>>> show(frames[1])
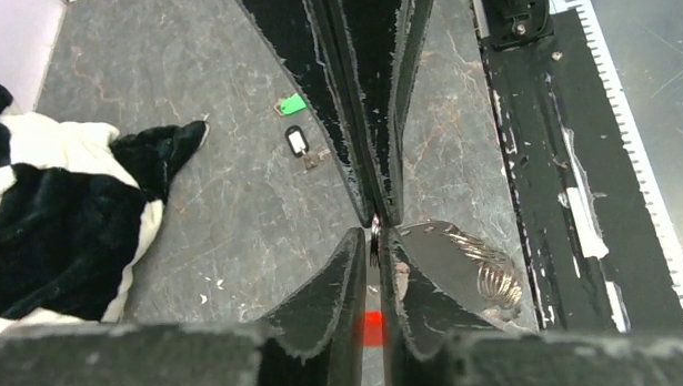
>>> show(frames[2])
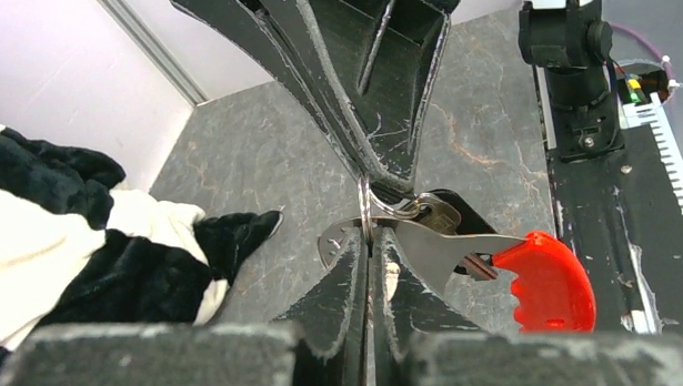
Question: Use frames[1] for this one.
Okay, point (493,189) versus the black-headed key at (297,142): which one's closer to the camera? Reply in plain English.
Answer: That would be point (493,189).

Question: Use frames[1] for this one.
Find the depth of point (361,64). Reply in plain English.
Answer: It's about 108 millimeters away.

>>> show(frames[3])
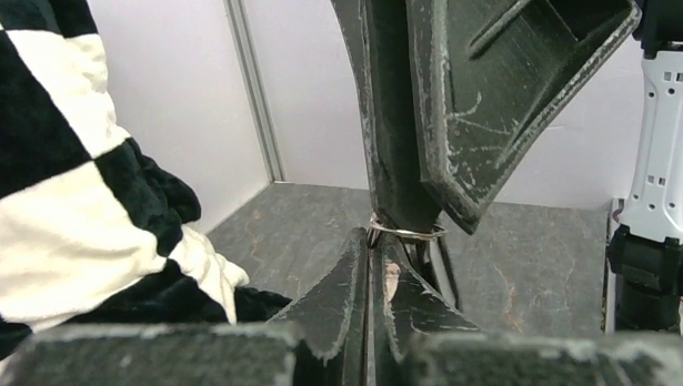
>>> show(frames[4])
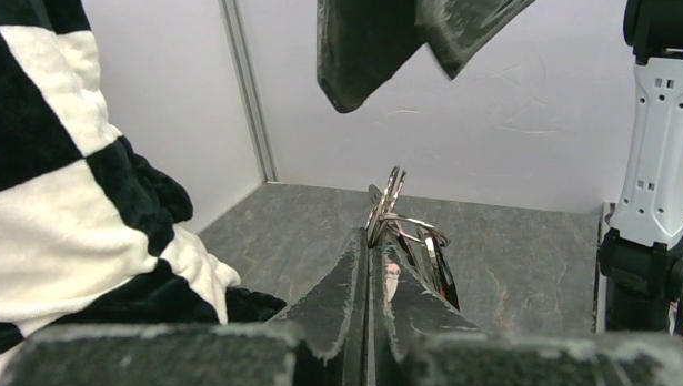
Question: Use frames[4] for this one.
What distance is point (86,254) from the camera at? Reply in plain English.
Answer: Looks like 511 millimeters.

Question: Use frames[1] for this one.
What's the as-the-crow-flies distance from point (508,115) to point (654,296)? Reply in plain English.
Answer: About 225 millimeters apart.

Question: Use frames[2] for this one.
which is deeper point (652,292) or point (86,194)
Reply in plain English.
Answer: point (86,194)

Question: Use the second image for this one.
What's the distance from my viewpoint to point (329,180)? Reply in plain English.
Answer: 702 millimeters or so.

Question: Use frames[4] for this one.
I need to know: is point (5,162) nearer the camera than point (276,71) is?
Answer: yes

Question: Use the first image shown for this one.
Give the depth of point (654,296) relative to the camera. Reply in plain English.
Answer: About 389 millimeters from the camera.

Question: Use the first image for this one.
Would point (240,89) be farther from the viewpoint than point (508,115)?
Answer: yes

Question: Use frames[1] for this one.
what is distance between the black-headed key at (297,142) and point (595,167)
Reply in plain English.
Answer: Roughly 333 millimeters in a straight line.

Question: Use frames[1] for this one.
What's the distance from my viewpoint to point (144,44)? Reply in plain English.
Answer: Looks like 781 millimeters.

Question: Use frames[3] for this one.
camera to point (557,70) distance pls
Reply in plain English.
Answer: Roughly 116 millimeters.

